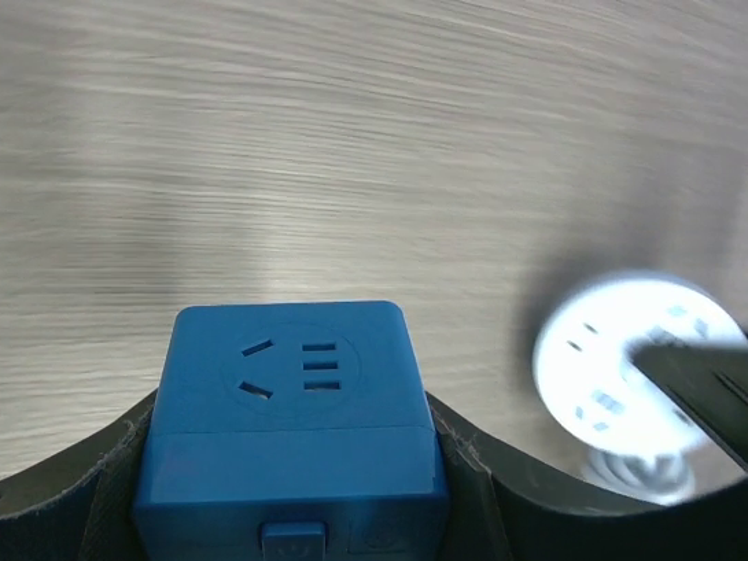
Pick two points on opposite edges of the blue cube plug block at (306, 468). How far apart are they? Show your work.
Real span ≈ 5.7 cm
Endpoints: (140, 474), (442, 464)
Apparent span = √((442 − 140)² + (474 − 464)²) = 302 px
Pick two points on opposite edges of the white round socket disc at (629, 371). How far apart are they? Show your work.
Real span ≈ 10.5 cm
Endpoints: (598, 447), (668, 277)
Apparent span = √((668 − 598)² + (447 − 277)²) = 184 px
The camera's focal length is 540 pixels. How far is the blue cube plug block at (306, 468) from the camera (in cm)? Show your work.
Depth = focal length × real span / apparent span = 540 × 5.7 / 302 = 10.2 cm
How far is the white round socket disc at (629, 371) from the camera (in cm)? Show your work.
Depth = focal length × real span / apparent span = 540 × 10.5 / 184 = 30.8 cm
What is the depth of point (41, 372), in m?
0.22
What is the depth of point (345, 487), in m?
0.10
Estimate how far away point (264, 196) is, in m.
0.24
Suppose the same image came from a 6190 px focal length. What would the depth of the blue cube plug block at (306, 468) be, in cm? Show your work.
Depth = focal length × real span / apparent span = 6190 × 5.7 / 302 = 116.8 cm
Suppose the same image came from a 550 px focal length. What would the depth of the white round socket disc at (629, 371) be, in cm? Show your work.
Depth = focal length × real span / apparent span = 550 × 10.5 / 184 = 31.4 cm
